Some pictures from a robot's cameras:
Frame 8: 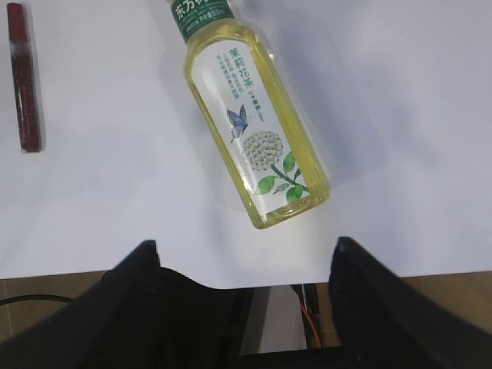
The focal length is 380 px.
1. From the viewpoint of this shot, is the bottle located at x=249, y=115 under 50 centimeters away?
Yes.
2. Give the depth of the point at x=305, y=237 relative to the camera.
30.6 centimeters, roughly.
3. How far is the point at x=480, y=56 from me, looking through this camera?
Its depth is about 28.0 centimeters.
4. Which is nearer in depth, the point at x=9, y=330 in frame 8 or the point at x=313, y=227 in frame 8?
I'd say the point at x=313, y=227 in frame 8.
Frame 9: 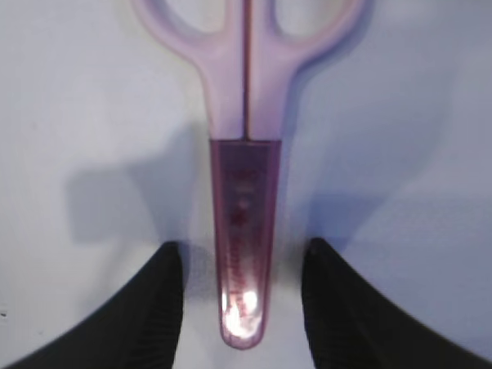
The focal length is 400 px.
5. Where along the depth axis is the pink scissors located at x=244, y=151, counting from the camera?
It's 10.2 centimeters away.
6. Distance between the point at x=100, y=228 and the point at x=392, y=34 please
It comes to 9.4 centimeters.
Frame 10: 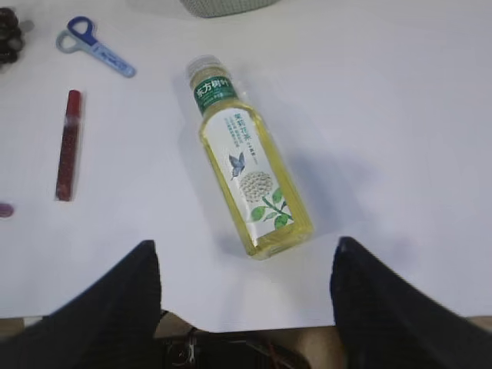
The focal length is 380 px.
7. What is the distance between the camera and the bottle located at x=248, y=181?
Looks like 30.7 centimeters.
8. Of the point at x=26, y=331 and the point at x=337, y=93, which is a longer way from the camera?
The more distant is the point at x=337, y=93.
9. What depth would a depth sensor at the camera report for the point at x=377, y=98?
38.0 centimeters or so.
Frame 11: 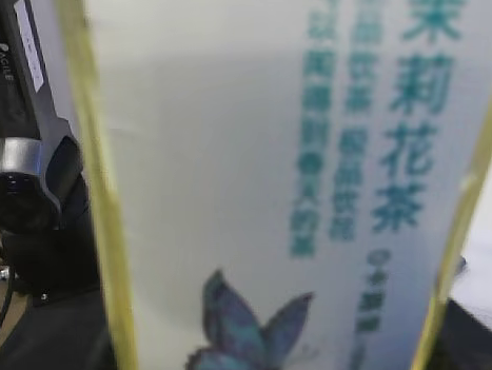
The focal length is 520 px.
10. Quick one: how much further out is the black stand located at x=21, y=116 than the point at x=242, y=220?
Roughly 36.2 centimeters farther from the camera.
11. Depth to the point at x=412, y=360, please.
Estimated at 7.2 centimeters.
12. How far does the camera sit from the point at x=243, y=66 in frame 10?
41.8 centimeters, roughly.
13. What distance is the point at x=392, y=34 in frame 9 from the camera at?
It's 9.4 centimeters away.
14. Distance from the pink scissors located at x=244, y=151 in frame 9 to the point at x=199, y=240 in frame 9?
It's about 3.3 centimeters.
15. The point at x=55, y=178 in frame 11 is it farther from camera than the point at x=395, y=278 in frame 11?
Yes.
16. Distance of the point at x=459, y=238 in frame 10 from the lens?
That's 32.5 centimeters.
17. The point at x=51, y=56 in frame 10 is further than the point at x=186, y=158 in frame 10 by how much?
Around 7.3 centimeters deeper.
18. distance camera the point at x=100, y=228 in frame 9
It's roughly 11.8 centimeters from the lens.
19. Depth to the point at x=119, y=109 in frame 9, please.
Around 10.4 centimeters.
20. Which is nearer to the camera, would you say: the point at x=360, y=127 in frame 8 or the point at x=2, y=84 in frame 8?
Pretty sure it's the point at x=360, y=127 in frame 8.
